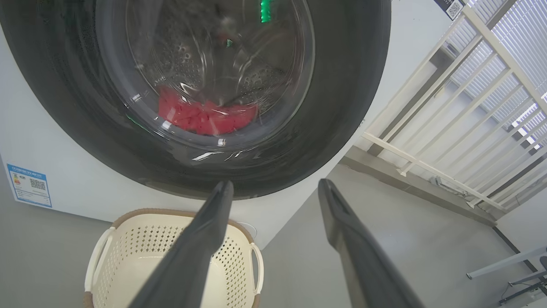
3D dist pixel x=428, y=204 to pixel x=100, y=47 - 224.6 cm
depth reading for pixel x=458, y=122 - 158.5 cm
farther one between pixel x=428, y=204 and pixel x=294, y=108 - pixel x=428, y=204
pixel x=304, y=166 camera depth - 39.1 cm
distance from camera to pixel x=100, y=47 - 30.9 cm
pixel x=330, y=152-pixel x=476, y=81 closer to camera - pixel x=330, y=152
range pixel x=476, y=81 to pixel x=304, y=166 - 175.7 cm
